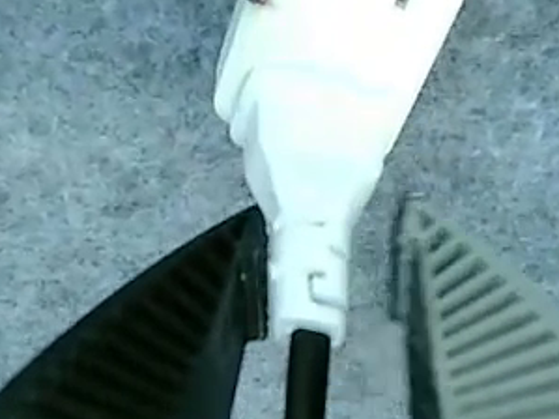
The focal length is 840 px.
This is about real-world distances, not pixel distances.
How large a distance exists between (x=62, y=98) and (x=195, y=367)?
0.072 metres

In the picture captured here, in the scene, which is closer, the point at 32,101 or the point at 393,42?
the point at 393,42

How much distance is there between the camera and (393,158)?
15.7 cm

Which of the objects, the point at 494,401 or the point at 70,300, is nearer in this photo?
the point at 494,401

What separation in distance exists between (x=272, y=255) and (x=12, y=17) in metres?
0.064

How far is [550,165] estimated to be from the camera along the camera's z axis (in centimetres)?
15.6

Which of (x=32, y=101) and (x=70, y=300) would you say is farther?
(x=70, y=300)

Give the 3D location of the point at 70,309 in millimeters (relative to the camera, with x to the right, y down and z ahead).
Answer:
(-45, 21, 187)

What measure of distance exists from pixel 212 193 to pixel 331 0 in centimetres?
5.9

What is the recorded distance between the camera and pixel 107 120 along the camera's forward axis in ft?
0.515

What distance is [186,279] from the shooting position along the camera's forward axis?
0.115 metres

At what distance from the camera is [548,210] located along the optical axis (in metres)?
0.162

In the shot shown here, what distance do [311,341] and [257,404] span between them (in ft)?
0.297

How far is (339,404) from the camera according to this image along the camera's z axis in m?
0.200

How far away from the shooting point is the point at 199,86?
15.1cm

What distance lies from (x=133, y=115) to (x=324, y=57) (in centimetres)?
4.9

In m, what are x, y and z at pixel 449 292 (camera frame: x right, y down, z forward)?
(0.022, 0.011, 0.109)

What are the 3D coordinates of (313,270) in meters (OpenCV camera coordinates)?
(0.005, 0.008, 0.119)

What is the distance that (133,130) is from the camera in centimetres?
15.8

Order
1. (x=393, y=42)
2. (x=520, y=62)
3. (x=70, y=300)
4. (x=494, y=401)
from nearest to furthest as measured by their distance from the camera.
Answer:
(x=494, y=401) → (x=393, y=42) → (x=520, y=62) → (x=70, y=300)

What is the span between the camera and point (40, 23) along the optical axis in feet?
0.478

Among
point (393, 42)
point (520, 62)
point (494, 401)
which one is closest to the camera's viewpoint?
point (494, 401)

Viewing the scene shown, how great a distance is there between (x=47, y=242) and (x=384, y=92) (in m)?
0.086
